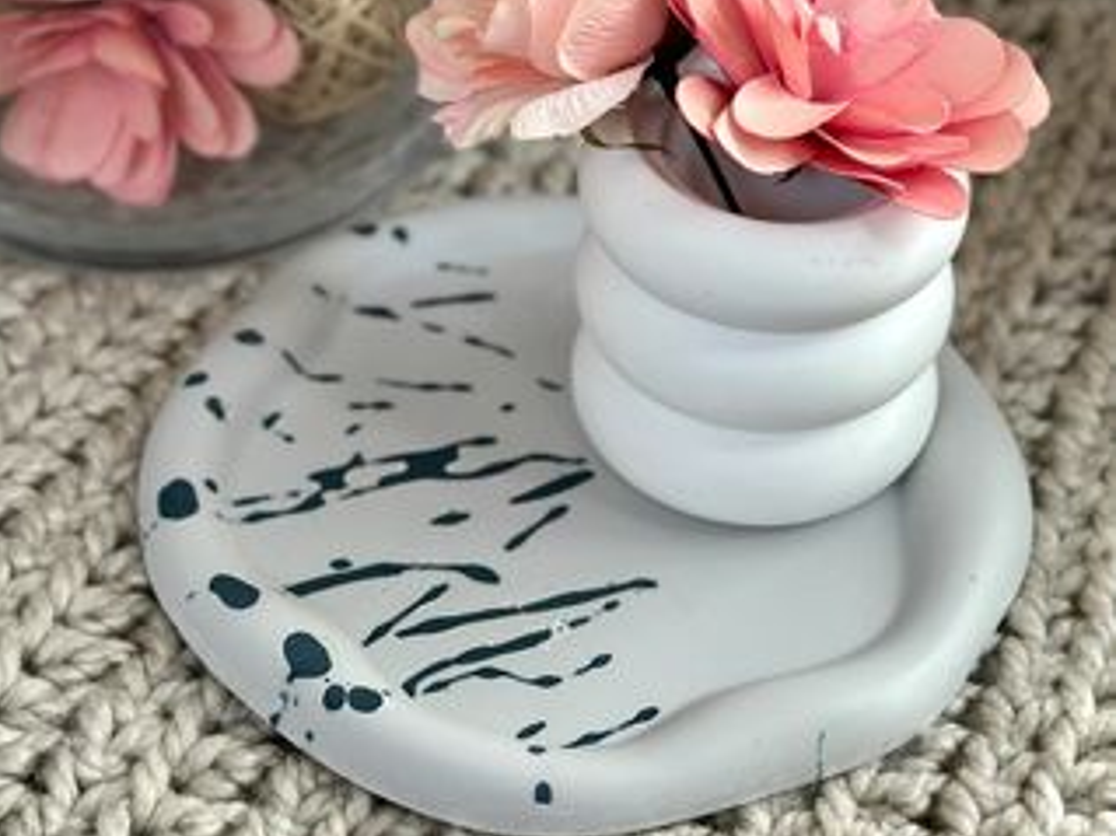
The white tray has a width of 6.9 inches.
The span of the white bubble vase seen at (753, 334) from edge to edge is 2.9 inches.
